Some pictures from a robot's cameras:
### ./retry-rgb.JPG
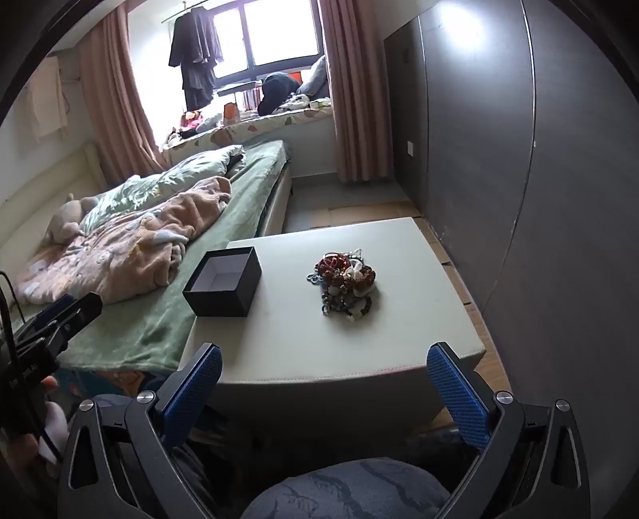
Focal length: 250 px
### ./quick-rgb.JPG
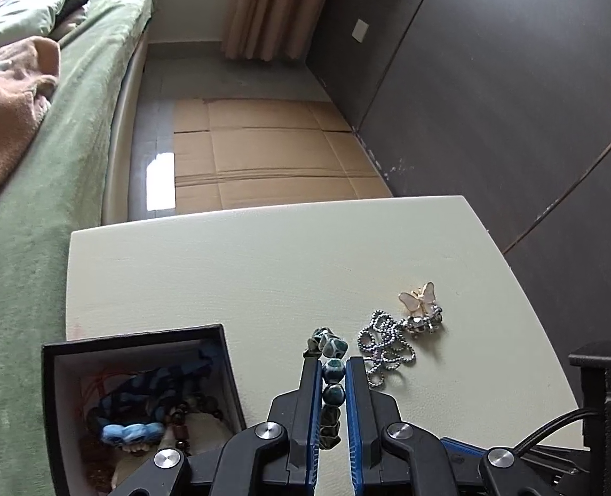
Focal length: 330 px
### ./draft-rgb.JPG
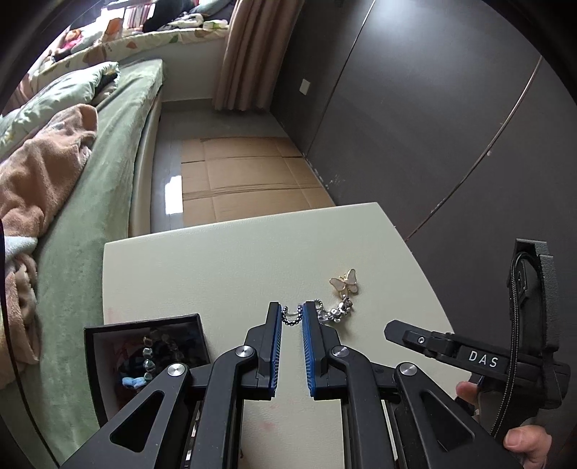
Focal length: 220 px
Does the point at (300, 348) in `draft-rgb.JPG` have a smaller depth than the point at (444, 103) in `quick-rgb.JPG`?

Yes.

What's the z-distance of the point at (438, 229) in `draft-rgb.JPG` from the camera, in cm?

59.1 centimeters.

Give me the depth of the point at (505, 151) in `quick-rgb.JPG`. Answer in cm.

65.9 centimeters.

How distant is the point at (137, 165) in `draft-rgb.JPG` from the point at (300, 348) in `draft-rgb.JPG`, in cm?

66.5 centimeters.

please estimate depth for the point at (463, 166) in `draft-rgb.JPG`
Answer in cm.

46.3 centimeters.

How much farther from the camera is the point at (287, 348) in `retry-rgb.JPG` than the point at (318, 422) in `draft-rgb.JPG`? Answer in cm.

15.5 centimeters.

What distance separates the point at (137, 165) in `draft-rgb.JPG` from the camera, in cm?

51.8 centimeters.

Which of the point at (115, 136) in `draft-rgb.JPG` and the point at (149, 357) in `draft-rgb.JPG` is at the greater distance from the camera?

The point at (115, 136) in `draft-rgb.JPG`.

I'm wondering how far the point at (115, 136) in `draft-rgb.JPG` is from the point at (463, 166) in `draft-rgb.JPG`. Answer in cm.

89.8 centimeters.

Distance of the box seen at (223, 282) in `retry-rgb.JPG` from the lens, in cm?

45.6 centimeters.

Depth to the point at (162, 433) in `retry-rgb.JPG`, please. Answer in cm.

5.5 centimeters.

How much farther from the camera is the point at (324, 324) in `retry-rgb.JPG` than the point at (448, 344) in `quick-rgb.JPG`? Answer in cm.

9.6 centimeters.

